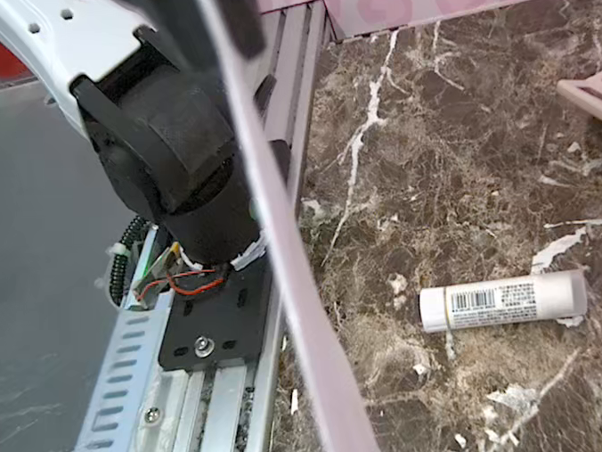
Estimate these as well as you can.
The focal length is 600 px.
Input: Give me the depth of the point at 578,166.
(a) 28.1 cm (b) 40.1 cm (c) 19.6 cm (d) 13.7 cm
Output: b
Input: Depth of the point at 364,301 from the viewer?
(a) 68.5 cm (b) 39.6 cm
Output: b
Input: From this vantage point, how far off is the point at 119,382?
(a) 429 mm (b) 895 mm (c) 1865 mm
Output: a
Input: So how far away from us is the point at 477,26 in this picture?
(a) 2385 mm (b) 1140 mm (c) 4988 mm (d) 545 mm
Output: d
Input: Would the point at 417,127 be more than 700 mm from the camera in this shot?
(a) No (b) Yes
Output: a
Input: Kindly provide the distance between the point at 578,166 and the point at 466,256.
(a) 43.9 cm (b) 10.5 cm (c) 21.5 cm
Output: b
